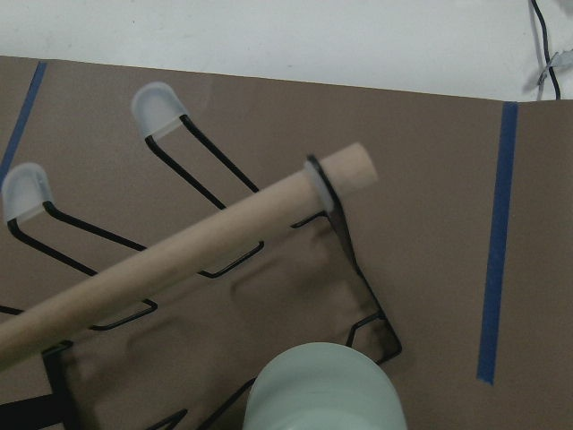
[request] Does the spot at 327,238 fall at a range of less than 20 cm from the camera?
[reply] no
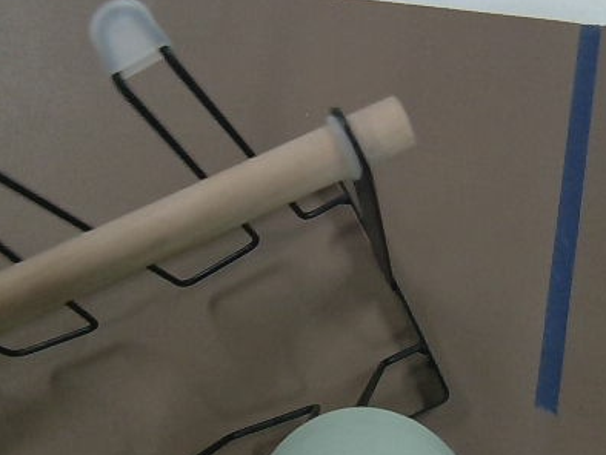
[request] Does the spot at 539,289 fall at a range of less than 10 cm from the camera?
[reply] no
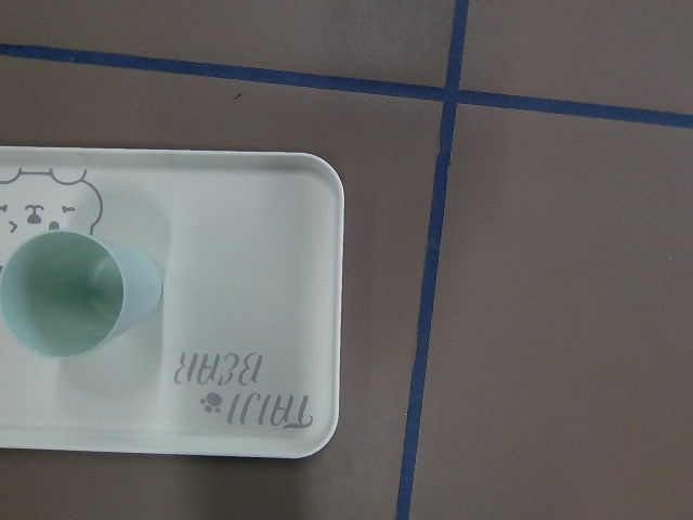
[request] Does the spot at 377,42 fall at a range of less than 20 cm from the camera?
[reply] no
